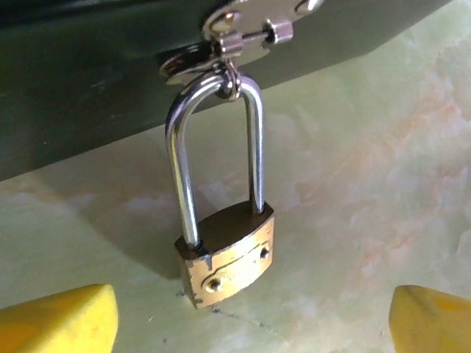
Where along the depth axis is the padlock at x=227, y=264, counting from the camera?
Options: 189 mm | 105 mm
105 mm
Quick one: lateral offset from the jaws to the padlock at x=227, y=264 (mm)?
Left: 7 mm.
